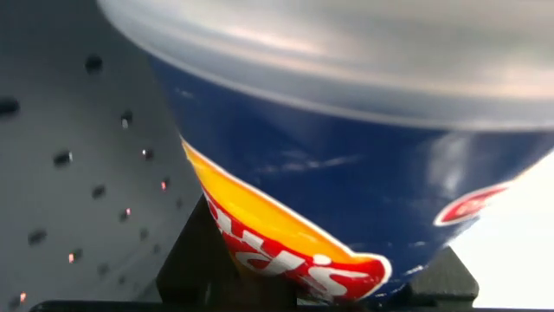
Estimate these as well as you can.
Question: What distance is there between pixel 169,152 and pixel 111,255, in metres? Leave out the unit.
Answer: 0.062

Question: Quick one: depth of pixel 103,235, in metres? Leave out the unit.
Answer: 0.128

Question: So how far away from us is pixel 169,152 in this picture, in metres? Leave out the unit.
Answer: 0.132

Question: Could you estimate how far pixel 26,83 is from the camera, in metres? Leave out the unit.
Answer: 0.072

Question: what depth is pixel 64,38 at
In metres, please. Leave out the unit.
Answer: 0.075

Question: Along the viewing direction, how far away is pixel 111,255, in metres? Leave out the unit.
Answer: 0.141

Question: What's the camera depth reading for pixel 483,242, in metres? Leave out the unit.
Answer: 0.247

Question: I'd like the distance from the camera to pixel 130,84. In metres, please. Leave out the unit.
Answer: 0.097

